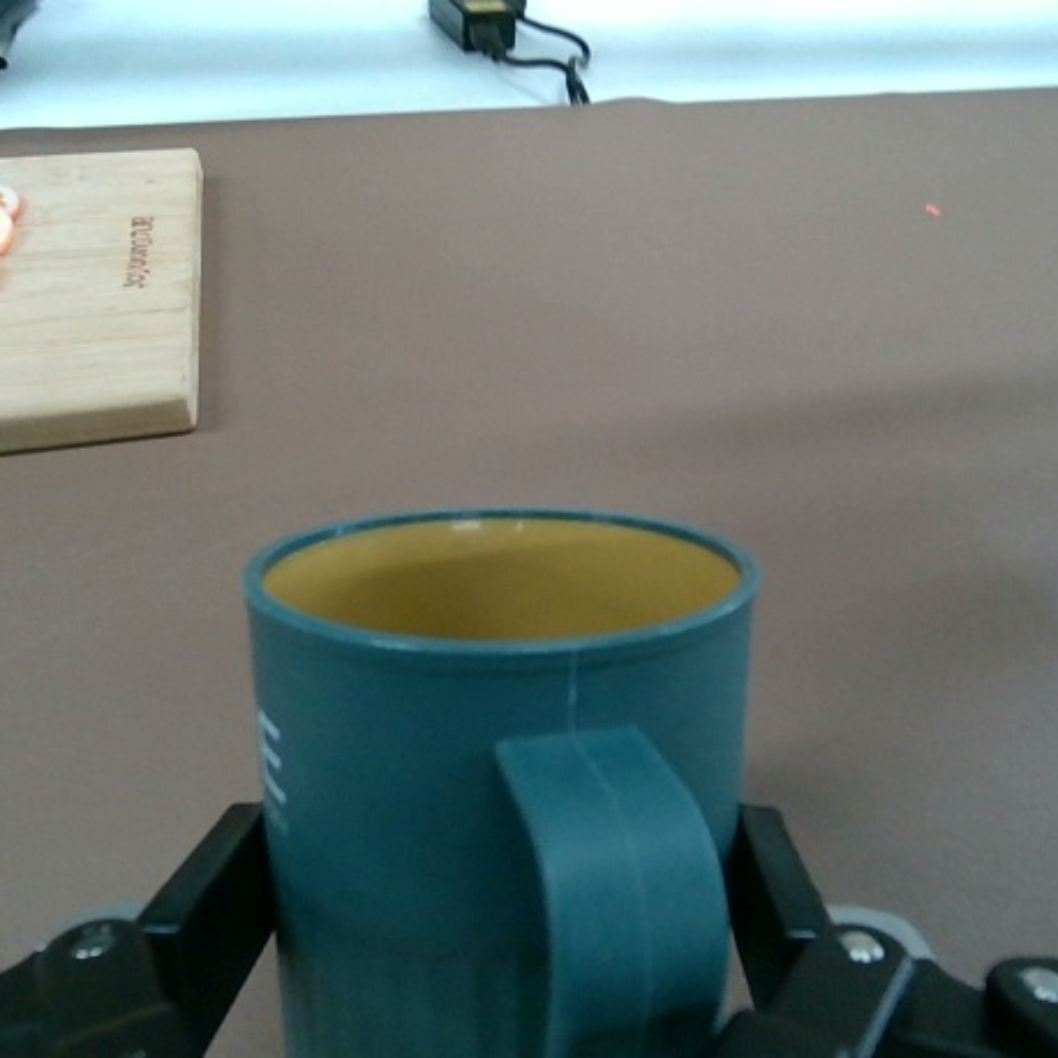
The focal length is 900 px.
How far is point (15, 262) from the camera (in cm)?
39.5
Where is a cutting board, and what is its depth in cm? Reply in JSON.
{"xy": [77, 349], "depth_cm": 35.1}
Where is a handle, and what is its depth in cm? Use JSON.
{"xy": [615, 828], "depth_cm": 9.8}
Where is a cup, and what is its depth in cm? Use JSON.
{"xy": [502, 694], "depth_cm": 10.3}
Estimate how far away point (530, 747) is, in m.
0.104
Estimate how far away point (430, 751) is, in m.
0.105
